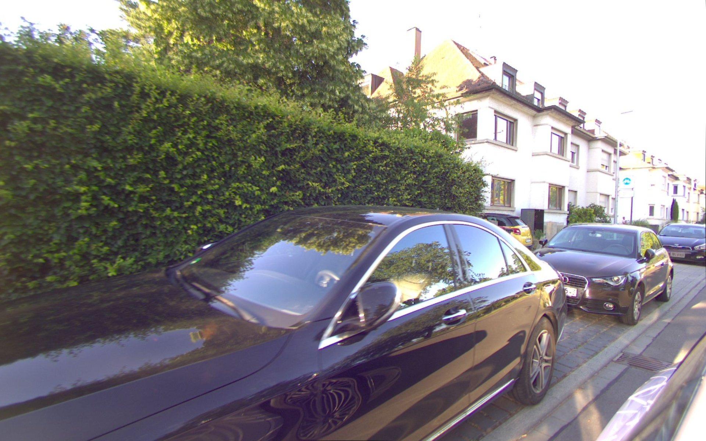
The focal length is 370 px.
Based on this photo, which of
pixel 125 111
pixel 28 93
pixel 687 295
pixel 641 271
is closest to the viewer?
pixel 28 93

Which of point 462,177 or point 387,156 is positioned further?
point 462,177

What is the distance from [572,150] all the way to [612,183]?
13.5ft

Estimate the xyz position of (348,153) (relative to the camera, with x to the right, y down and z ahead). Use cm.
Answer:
(1, -117, 709)

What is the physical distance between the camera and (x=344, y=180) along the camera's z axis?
6.77 m

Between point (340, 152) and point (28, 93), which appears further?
point (340, 152)

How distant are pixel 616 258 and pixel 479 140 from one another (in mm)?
12335

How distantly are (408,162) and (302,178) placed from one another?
2.81 metres

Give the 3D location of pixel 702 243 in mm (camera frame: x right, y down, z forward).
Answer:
(12362, 901, 12756)

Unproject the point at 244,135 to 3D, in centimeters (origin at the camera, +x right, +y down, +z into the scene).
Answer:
(-153, -115, 540)

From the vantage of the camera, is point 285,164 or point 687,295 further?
point 687,295

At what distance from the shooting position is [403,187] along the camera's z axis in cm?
790

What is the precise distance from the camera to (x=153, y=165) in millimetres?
4718

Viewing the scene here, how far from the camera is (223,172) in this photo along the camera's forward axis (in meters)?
5.41

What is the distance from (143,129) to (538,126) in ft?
66.3

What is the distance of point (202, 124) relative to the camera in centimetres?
505

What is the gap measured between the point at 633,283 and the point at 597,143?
2503 cm

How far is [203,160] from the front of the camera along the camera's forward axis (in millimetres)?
5127

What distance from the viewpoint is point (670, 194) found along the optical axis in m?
40.1

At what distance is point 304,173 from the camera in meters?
6.13

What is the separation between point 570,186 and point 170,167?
2295 centimetres

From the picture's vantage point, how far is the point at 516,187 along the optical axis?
18691 millimetres

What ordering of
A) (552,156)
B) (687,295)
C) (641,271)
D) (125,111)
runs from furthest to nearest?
(552,156), (687,295), (641,271), (125,111)
